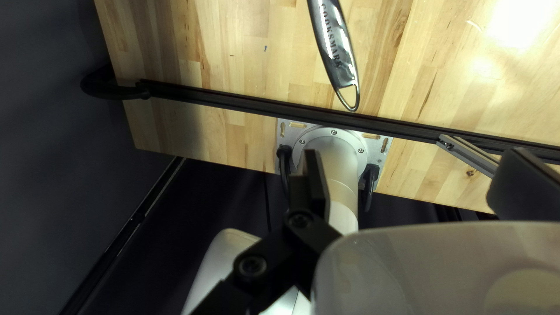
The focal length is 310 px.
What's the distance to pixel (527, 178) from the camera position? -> 12.6 cm.
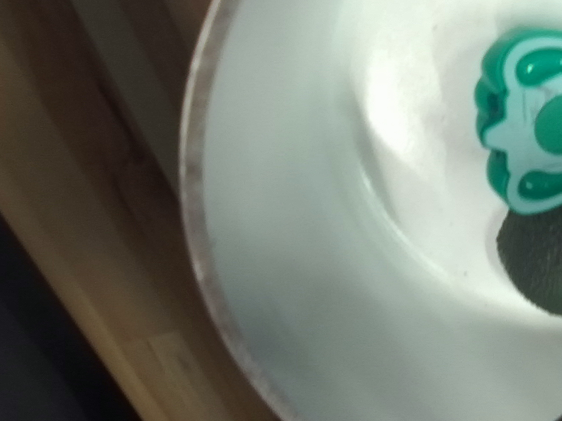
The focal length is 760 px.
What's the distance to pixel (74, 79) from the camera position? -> 34.0 cm.
